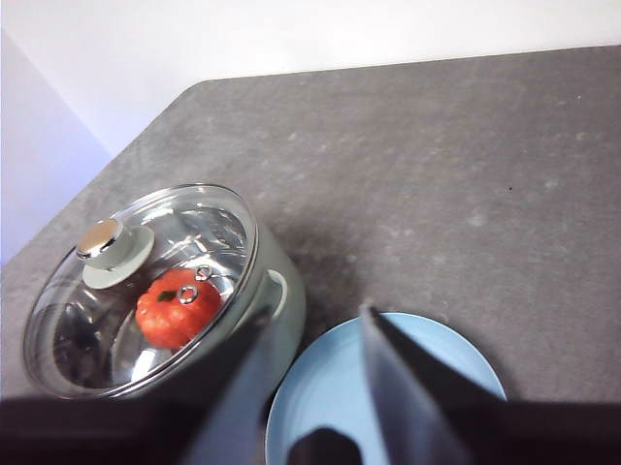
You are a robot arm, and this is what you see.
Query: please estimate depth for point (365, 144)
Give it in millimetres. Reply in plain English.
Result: The range from the camera to point (365, 144) is 648 millimetres.
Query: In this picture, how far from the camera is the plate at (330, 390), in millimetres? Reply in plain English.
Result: The camera is separated from the plate at (330, 390) by 412 millimetres.
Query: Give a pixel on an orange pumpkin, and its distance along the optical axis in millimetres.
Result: (176, 306), 412 millimetres
